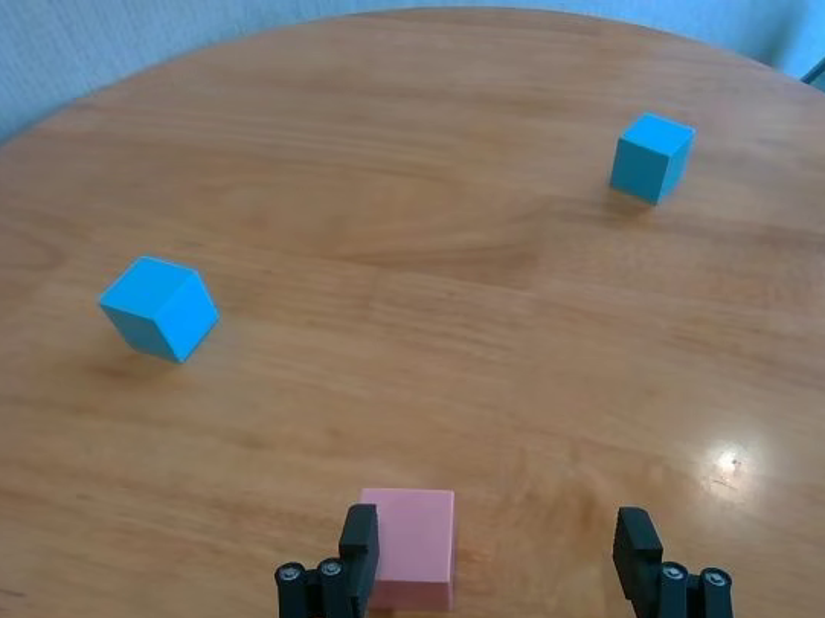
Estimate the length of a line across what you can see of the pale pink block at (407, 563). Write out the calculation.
Real size ≈ 3.9 cm
Opposite edges: (407, 490), (407, 609)
Size in the image = 609 − 490 = 119 px
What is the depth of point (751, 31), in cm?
126.6
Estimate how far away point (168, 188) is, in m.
0.347
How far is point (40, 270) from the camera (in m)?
0.308
